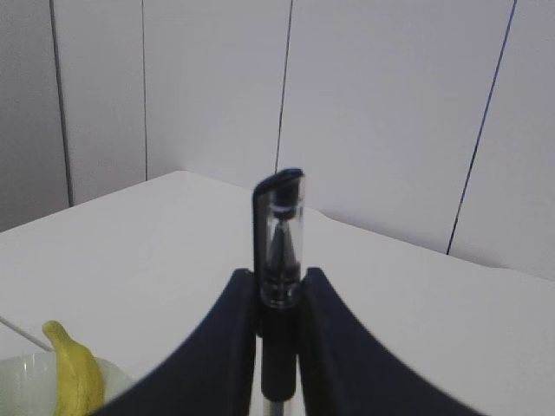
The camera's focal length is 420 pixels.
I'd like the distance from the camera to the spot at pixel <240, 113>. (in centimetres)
roughly 98.6 cm
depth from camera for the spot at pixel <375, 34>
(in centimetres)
roughly 77.6 cm
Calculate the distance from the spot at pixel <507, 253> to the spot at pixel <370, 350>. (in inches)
roughly 32.0 in
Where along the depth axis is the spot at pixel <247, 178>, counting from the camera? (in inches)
roughly 40.7 in
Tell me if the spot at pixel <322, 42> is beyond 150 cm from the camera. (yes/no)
no
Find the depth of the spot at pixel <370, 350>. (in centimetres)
roughly 7.8 cm
